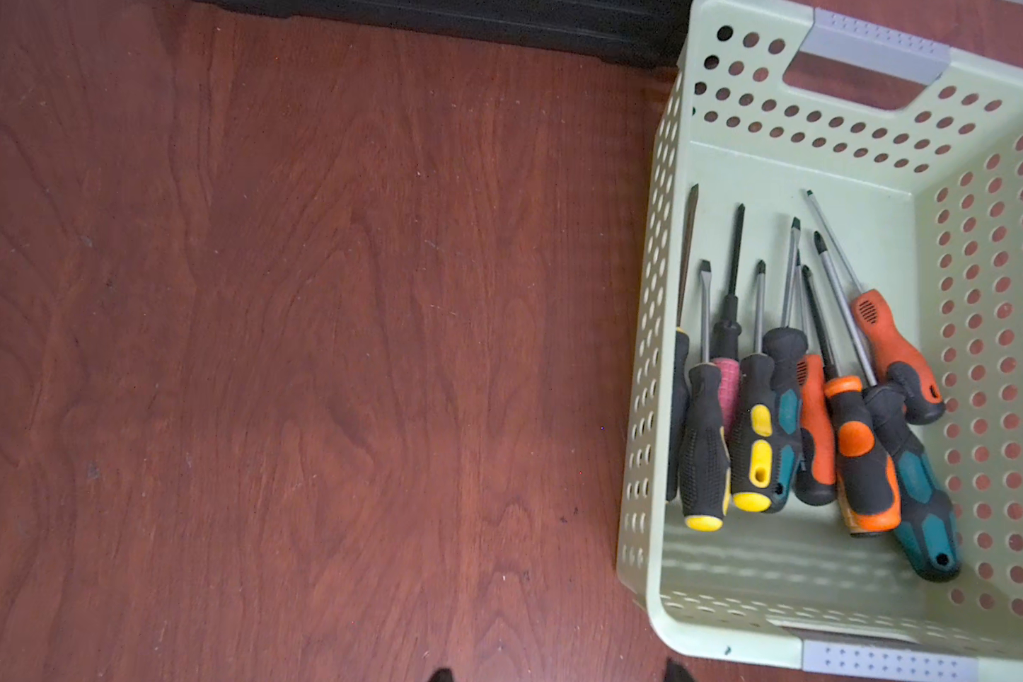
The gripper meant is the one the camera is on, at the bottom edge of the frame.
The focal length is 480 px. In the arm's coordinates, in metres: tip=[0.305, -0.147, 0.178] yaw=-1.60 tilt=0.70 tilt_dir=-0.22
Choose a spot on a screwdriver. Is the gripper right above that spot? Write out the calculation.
Screwdriver: pixel (703, 455)
Where the gripper would land: (516, 578)
Error right in the picture ≈ 0.089 m
Error up in the picture ≈ 0.058 m
Picture right, in the arm's axes = (cos(yaw), sin(yaw)) = (cos(-1.60), sin(-1.60)) = (-0.029, -1.000)
Picture up, in the arm's axes = (-sin(yaw), cos(yaw)) = (1.000, -0.029)
Move = error right · picture right + error up · picture up = 0.089 · (-0.029, -1.000) + 0.058 · (1.000, -0.029) = (0.055, -0.091) m
Goal = tip + move = (0.305, -0.147) + (0.055, -0.091) = (0.360, -0.238) m
Distance to move = √(0.055² + (-0.091)²) = 0.106 m
Lined up (within 0.02 m)? 0.106 ≥ 0.02, so no
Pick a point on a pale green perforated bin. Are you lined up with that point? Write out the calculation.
Pale green perforated bin: pixel (934, 180)
Where the gripper would land: (516, 578)
Error right in the picture ≈ 0.280 m
Error up in the picture ≈ 0.240 m
Picture right, in the arm's axes = (cos(yaw), sin(yaw)) = (cos(-1.60), sin(-1.60)) = (-0.029, -1.000)
Picture up, in the arm's axes = (-sin(yaw), cos(yaw)) = (1.000, -0.029)
Move = error right · picture right + error up · picture up = 0.280 · (-0.029, -1.000) + 0.240 · (1.000, -0.029) = (0.232, -0.287) m
Goal = tip + move = (0.305, -0.147) + (0.232, -0.287) = (0.537, -0.434) m
Distance to move = √(0.232² + (-0.287)²) = 0.369 m
Lined up (within 0.02 m)? 0.369 ≥ 0.02, so no
